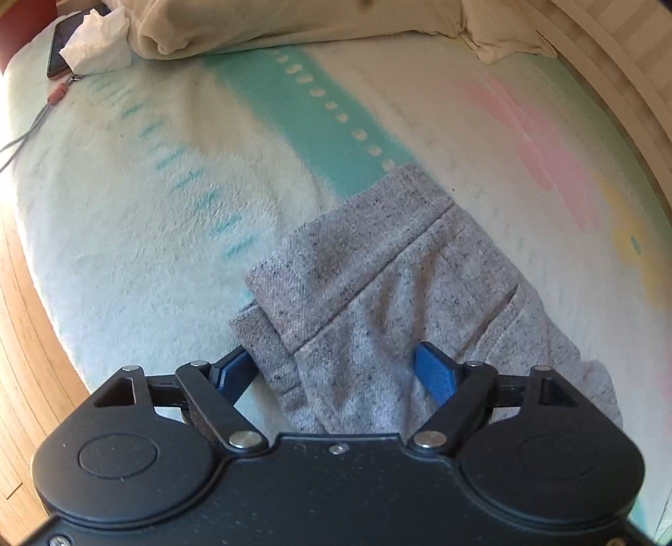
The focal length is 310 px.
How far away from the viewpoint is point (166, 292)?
148 millimetres

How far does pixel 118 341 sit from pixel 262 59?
26.1 cm

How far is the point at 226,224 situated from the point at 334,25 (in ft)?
0.904

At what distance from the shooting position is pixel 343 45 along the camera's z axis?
0.300 metres

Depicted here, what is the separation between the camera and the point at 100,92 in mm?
166

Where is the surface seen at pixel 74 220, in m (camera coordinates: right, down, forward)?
(-0.159, -0.034, 0.139)

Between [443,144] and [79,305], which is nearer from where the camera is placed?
[79,305]

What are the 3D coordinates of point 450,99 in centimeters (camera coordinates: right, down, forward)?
(13.9, -22.2, 33.2)

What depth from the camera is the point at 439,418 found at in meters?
0.067

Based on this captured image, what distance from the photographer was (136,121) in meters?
0.172

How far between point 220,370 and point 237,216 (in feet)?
0.325

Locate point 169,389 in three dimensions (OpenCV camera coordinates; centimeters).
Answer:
(-5.4, 3.6, 8.6)

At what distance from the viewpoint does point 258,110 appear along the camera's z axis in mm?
212

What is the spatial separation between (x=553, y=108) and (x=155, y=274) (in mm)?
758

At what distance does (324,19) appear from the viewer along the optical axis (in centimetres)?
25.5

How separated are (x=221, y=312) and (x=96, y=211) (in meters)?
0.103

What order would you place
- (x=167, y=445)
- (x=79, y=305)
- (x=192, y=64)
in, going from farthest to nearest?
(x=192, y=64) > (x=79, y=305) > (x=167, y=445)

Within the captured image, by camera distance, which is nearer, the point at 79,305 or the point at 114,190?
the point at 79,305

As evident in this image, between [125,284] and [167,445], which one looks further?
[125,284]

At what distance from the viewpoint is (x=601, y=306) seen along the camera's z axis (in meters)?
0.300

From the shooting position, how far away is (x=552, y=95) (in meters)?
0.544

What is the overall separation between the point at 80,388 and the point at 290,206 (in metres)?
0.163

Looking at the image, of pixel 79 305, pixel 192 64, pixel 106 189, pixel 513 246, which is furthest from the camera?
pixel 513 246
